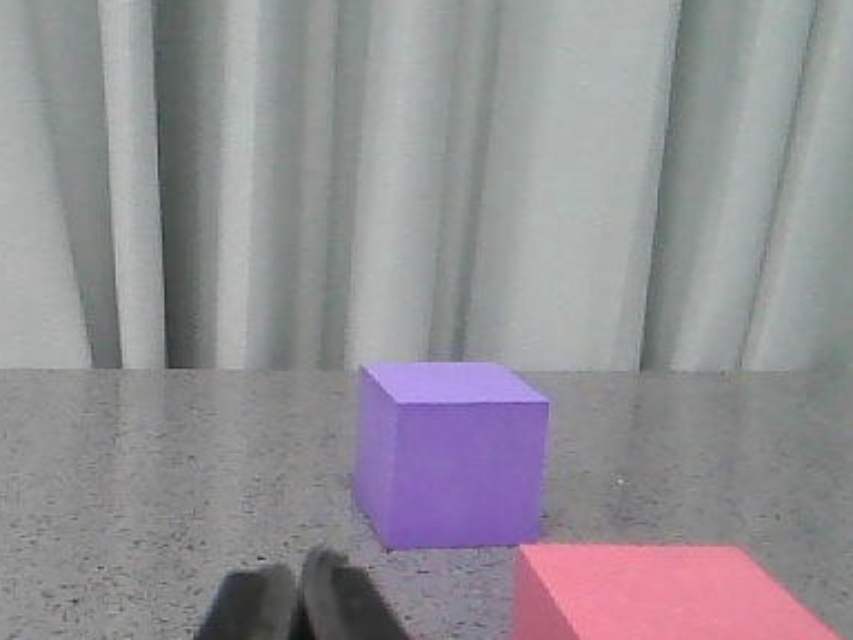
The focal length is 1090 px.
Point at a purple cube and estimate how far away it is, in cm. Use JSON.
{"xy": [452, 447], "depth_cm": 41.2}
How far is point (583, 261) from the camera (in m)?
0.687
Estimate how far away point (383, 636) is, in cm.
10.0
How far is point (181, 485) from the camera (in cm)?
48.0
